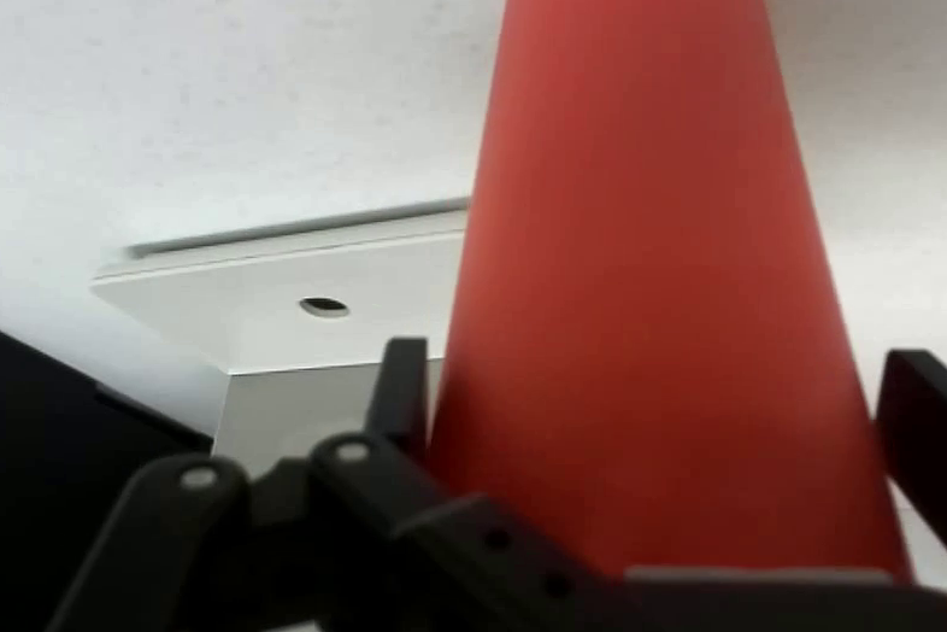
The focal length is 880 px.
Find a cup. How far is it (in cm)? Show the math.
Pixel: (651, 203)
Endpoints: (453, 314), (816, 220)
Apparent size = √((816 - 453)² + (314 - 220)²) = 375 px
Real size ≈ 6.7 cm
Depth = focal length × real size / apparent size = 880 × 6.7 / 375 = 15.7 cm
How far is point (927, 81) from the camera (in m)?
0.247
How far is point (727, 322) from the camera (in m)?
0.136
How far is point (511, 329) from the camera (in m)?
0.144
